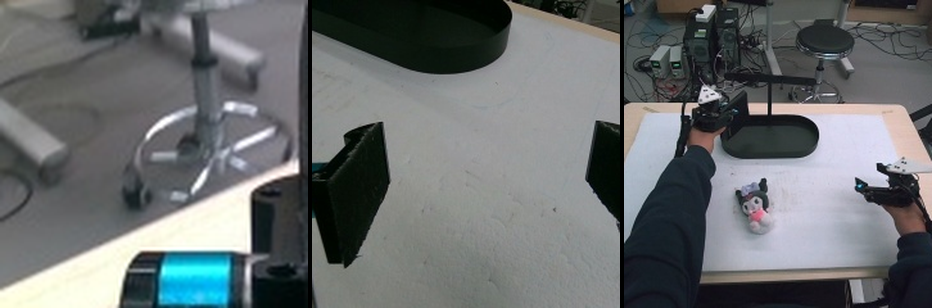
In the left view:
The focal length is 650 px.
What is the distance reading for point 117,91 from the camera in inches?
71.43

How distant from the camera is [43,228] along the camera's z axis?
1.380 m

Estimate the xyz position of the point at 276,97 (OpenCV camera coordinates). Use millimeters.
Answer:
(322, -149, 1701)

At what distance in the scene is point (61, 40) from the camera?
2.133m

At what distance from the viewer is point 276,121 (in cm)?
142.3

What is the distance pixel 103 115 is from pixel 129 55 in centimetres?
32.8

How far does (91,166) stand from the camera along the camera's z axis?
1.544 m

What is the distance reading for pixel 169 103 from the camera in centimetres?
172.7

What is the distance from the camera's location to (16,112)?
1.653 metres

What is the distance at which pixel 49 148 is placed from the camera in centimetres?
151.7

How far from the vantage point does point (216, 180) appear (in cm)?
130.4

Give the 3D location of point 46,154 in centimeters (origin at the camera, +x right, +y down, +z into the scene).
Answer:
(-22.4, 0.5, 149.7)

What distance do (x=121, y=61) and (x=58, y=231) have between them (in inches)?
29.21

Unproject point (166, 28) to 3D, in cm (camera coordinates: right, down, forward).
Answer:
(4.5, -36.4, 198.9)

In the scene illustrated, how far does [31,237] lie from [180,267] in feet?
4.268
